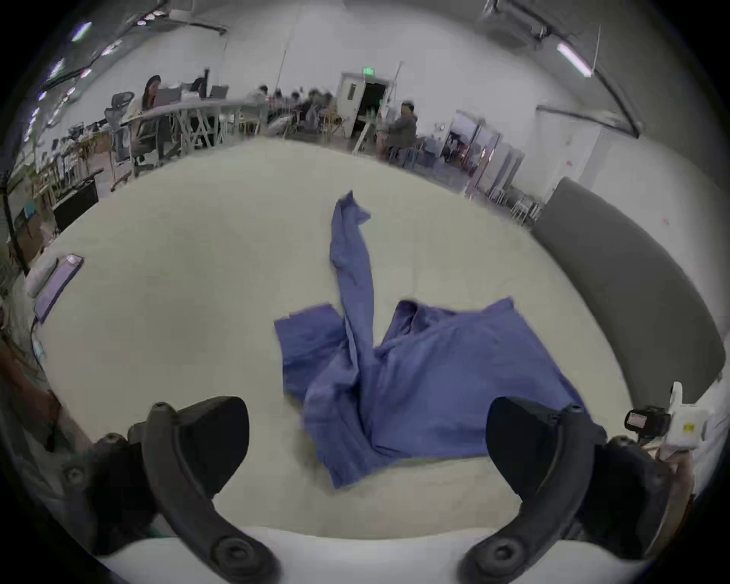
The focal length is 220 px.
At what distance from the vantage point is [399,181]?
0.912 metres

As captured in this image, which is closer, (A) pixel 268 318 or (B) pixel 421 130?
(A) pixel 268 318

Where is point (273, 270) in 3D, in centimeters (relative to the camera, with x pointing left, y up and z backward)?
(13.5, 3.2, -30.1)

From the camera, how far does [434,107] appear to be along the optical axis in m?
4.619

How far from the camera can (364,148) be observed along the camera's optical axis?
378.5 centimetres

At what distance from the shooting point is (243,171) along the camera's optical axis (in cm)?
56.1

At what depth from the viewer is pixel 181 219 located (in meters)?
0.320

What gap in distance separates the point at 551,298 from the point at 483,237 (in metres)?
0.339

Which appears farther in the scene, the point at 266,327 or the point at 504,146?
the point at 504,146

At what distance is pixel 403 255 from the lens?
43.4 centimetres

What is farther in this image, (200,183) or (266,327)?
(200,183)

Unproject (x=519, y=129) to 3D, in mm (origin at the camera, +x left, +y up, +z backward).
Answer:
(-5007, 5281, -4472)

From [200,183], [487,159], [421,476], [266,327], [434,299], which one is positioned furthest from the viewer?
[487,159]

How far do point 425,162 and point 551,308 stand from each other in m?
5.991

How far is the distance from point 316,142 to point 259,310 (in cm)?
506.6

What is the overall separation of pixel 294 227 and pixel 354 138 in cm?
692.1

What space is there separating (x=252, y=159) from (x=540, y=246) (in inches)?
64.18

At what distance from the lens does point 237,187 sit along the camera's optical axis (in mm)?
467

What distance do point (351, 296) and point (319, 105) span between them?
4750 mm

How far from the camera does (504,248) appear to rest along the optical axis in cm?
72.4

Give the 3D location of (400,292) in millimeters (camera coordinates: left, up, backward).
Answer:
(-57, 0, -348)

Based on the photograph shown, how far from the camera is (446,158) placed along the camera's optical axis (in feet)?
19.890

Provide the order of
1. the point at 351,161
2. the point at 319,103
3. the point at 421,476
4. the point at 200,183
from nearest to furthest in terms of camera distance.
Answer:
the point at 421,476
the point at 200,183
the point at 351,161
the point at 319,103
